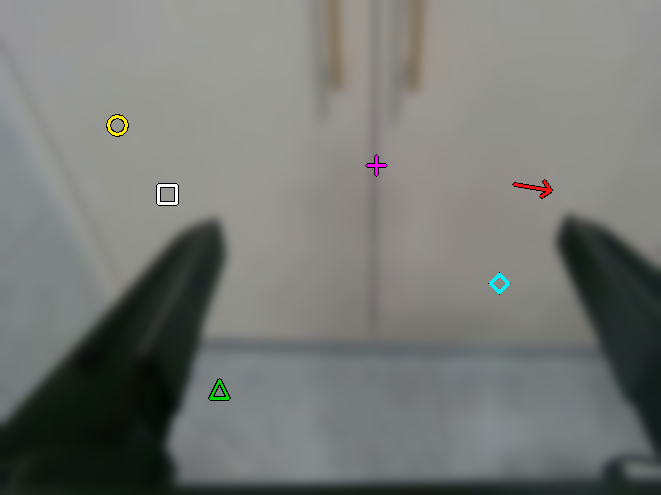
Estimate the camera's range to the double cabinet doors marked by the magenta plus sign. 557 mm
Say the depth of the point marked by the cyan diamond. 666 mm
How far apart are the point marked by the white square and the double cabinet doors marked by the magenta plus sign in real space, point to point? 283 mm
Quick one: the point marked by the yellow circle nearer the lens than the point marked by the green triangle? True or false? true
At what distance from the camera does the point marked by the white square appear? 614 mm
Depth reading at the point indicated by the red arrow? 556 mm
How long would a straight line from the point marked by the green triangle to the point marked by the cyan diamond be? 540 mm
